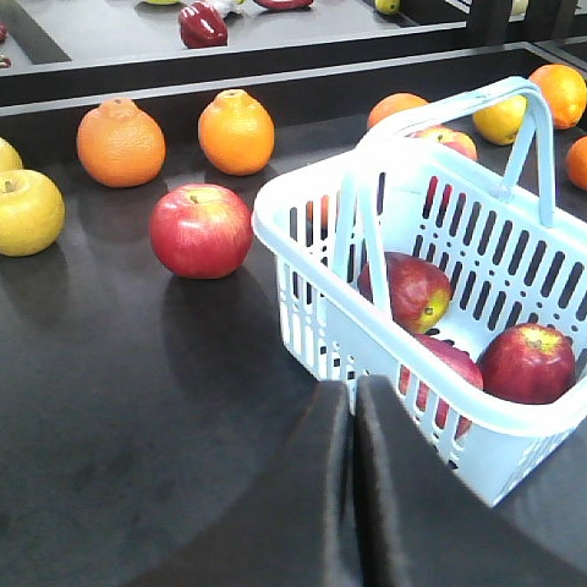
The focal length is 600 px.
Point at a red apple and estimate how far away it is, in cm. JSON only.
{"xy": [199, 223], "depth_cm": 54.3}
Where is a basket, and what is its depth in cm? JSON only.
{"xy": [522, 262], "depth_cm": 48.9}
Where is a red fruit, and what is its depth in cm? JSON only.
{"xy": [420, 286], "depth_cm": 51.5}
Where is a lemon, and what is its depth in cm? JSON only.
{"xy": [498, 122], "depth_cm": 82.5}
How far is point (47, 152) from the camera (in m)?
0.721
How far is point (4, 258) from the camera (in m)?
0.596
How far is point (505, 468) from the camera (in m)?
0.371
